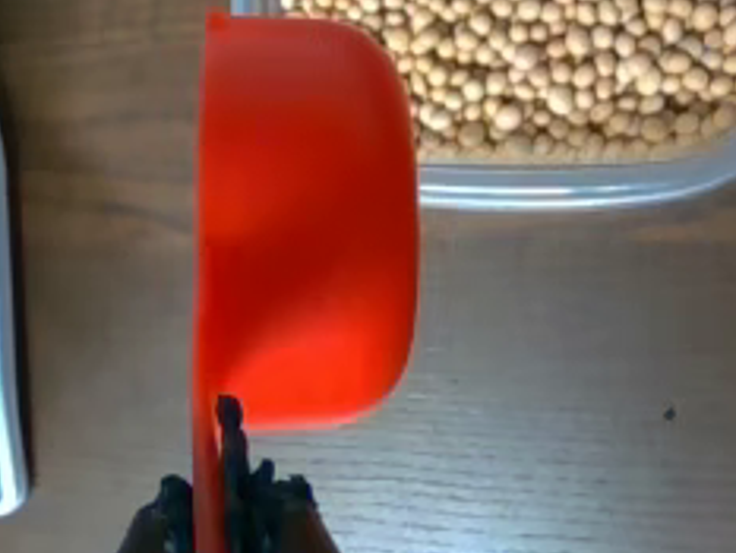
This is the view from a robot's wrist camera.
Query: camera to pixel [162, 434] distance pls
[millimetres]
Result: 418
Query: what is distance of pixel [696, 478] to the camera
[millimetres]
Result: 363
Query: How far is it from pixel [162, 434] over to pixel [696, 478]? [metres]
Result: 0.198
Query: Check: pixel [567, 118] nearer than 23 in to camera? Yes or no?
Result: Yes
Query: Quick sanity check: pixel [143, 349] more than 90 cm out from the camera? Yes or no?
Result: No
